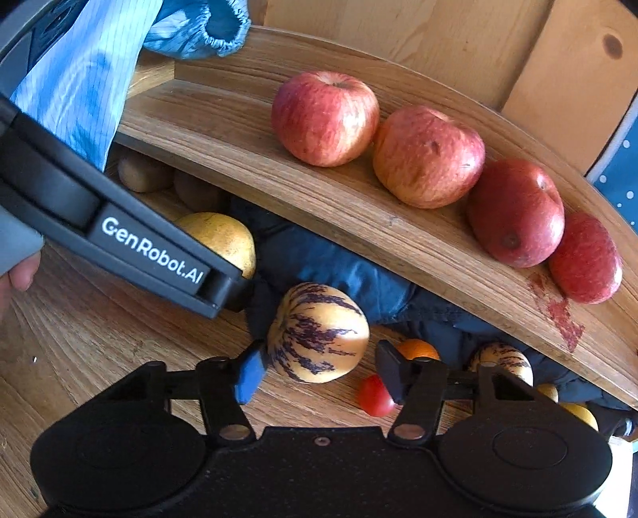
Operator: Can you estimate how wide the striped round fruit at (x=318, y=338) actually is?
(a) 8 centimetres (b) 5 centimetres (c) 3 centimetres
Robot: b
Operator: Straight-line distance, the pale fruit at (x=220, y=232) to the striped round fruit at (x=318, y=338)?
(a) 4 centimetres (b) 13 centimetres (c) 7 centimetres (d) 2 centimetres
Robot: c
